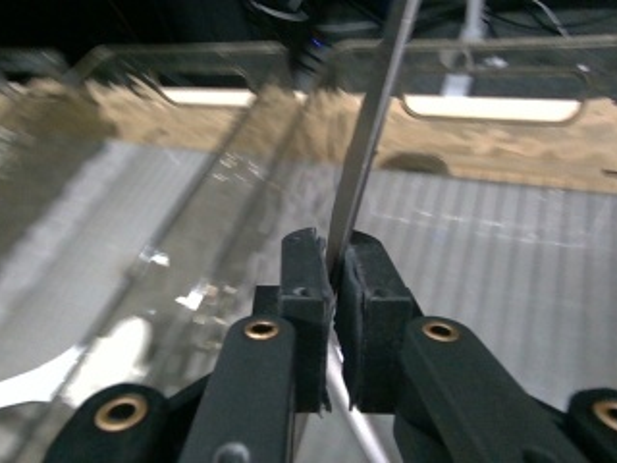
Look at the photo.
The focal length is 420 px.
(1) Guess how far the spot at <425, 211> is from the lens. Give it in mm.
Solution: The camera is 237 mm from the spot at <425, 211>.
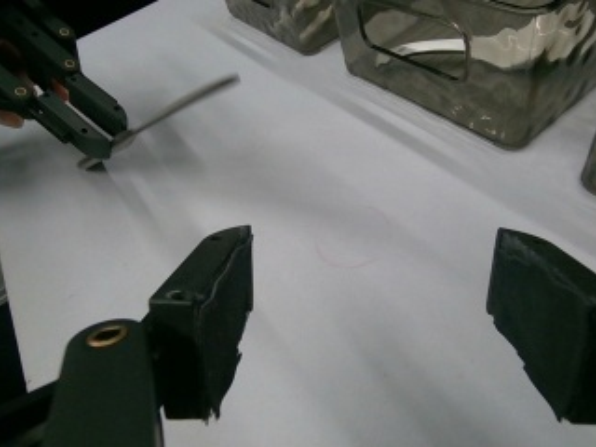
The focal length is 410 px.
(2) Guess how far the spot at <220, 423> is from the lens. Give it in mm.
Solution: The camera is 166 mm from the spot at <220, 423>.
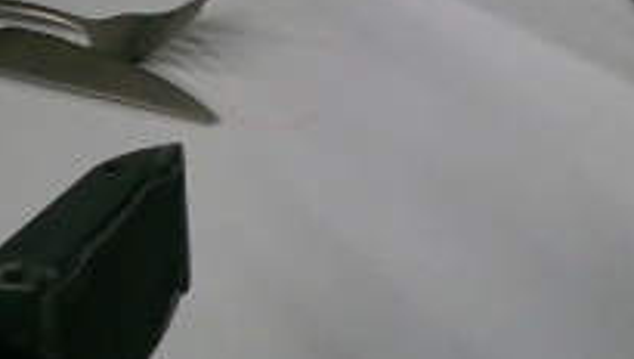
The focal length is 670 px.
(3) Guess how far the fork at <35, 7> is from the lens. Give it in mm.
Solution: The camera is 251 mm from the fork at <35, 7>.
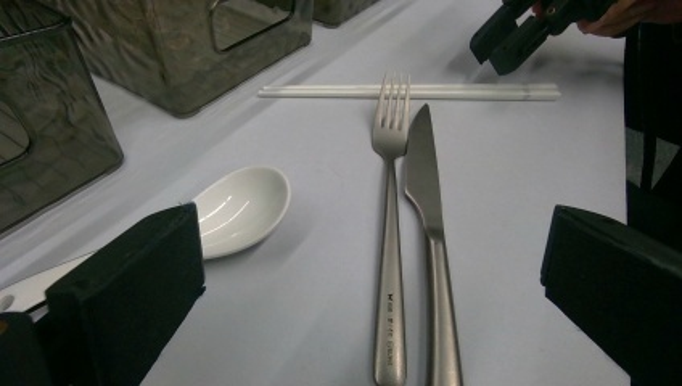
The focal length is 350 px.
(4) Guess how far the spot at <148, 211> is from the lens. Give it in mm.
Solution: The camera is 176 mm from the spot at <148, 211>.
